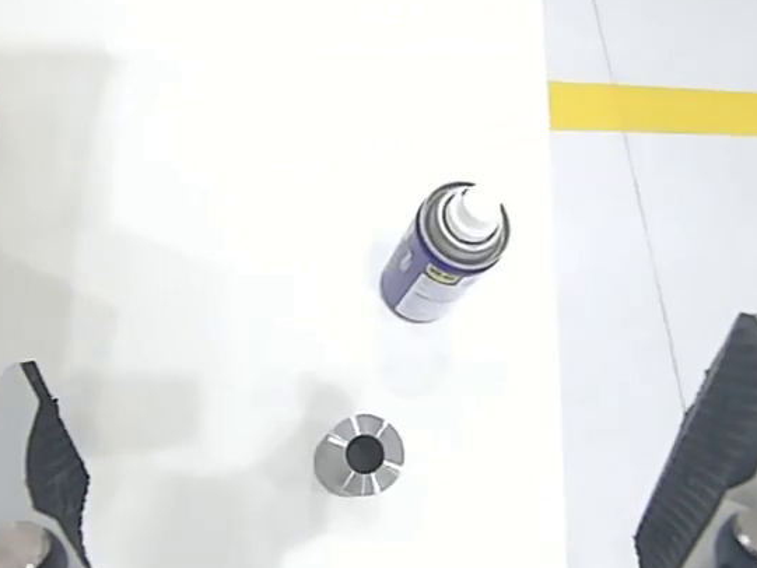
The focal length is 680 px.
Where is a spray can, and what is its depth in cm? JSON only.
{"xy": [445, 253], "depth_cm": 30.6}
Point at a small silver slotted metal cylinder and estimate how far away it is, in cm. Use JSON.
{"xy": [358, 459], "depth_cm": 31.7}
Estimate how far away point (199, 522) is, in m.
0.339
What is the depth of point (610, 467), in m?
1.011
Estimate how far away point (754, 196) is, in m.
1.230
